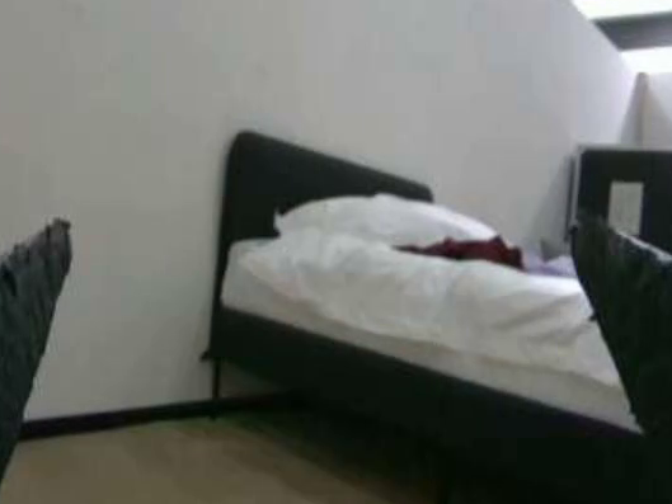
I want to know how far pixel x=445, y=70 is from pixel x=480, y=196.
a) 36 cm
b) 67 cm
b
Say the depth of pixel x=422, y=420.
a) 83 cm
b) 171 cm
b
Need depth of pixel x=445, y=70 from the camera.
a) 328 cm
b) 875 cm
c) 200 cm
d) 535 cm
a
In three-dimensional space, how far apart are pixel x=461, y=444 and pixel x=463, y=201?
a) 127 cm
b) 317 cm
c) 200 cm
c
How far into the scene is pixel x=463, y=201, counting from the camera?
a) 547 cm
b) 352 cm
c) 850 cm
b
